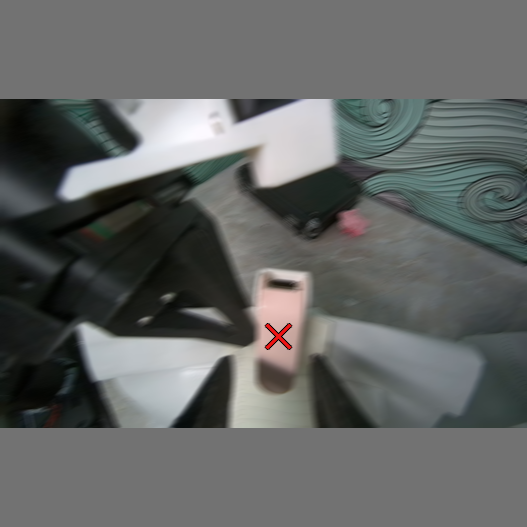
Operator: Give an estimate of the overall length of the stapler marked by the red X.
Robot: Based on the photo, the length of the stapler marked by the red X is estimated at 7.3 centimetres.
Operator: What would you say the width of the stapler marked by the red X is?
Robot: Measured across, the stapler marked by the red X comes to 2.5 centimetres.
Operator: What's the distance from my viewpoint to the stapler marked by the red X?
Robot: In camera coordinates, the stapler marked by the red X has a depth of 10.5 centimetres.
